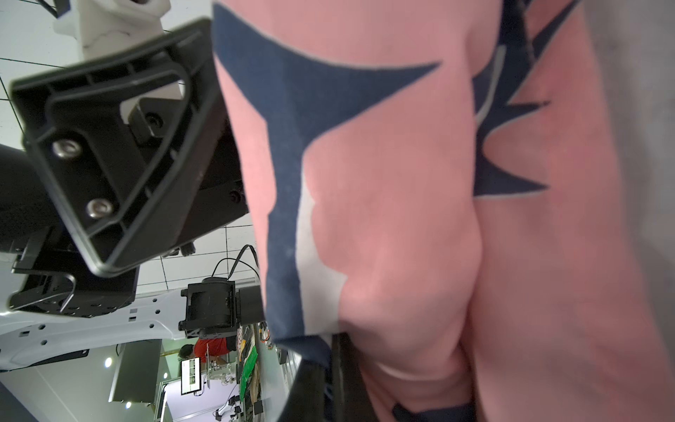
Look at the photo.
Question: Quick one: depth of pixel [300, 274]? (in millimeters)
Answer: 74mm

Question: is the camera less than 44mm away from pixel [353, 330]
Write 1 for yes and 0 for no.
Answer: 0

Question: Guess how far pixel [129, 266] is from the lens. (in millimeters)
Answer: 88mm

Question: What's the distance to pixel [353, 74] from the camera position? (in millimeters)
Answer: 51mm

